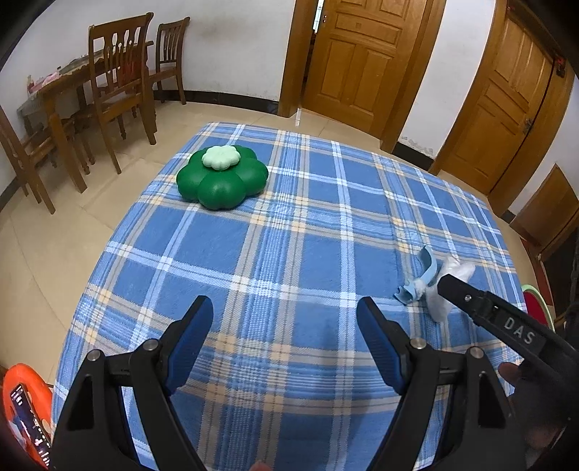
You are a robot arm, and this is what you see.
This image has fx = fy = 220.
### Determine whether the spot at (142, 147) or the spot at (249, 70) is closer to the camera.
spot at (142, 147)

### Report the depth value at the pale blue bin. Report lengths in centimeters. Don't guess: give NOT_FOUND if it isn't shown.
NOT_FOUND

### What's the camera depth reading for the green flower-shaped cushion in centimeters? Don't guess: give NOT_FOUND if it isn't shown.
19.7

